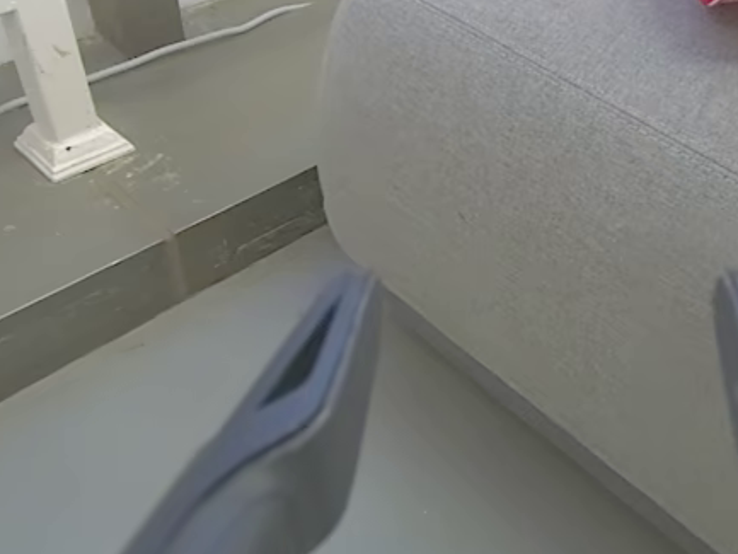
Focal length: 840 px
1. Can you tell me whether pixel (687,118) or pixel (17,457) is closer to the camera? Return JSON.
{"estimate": "pixel (687,118)"}
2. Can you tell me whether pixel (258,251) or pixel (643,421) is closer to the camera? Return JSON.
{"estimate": "pixel (643,421)"}
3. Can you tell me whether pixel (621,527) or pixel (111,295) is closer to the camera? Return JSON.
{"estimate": "pixel (621,527)"}
